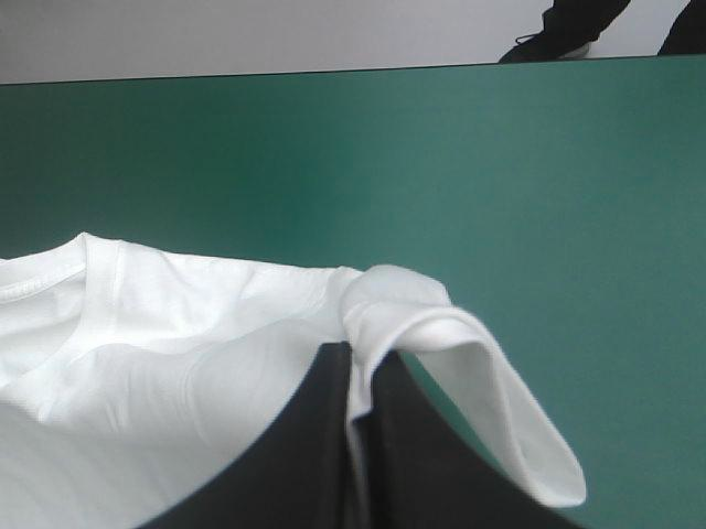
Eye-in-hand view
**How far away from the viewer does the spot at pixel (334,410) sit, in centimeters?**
8.9

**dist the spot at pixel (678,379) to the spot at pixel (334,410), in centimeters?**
39.8

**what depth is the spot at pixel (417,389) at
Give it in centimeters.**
9.7

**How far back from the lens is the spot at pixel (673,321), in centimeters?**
41.6

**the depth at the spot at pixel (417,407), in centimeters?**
9.0

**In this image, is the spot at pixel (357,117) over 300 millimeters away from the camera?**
Yes

